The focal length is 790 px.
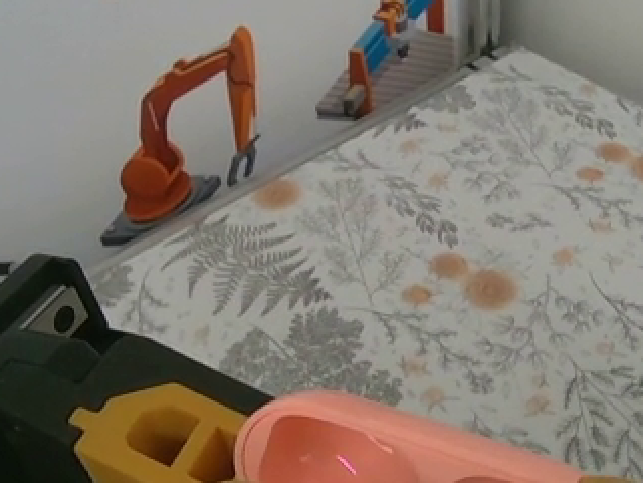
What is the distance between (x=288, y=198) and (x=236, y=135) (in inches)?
4.41

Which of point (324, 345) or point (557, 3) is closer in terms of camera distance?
point (324, 345)

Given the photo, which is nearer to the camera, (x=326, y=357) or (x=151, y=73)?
(x=326, y=357)

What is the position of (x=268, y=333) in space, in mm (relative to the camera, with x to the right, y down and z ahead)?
(-38, 67, 595)

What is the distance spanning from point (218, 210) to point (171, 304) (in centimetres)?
11.1

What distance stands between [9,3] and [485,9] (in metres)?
0.493

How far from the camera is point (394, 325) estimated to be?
583mm

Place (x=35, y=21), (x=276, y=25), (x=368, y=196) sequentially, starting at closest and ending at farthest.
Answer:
(x=35, y=21) < (x=368, y=196) < (x=276, y=25)

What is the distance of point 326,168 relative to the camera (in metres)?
0.730

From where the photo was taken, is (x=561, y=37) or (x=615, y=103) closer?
(x=615, y=103)

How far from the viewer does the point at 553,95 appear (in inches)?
30.17

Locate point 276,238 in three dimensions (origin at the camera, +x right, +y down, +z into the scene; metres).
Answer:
(-0.036, -0.003, 0.670)

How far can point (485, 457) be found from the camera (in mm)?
111

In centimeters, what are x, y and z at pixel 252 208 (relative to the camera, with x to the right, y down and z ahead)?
(-5.8, -2.9, 70.3)

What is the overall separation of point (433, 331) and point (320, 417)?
46.2 cm

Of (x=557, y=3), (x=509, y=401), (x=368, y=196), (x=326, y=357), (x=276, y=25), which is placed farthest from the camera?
(x=557, y=3)

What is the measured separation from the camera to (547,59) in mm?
879

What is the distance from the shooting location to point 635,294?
567mm

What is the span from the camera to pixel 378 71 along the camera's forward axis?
84.7 cm

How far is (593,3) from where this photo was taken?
784 millimetres

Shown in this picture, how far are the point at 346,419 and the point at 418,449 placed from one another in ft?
0.039

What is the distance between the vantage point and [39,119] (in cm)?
65.7

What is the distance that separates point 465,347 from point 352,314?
89mm
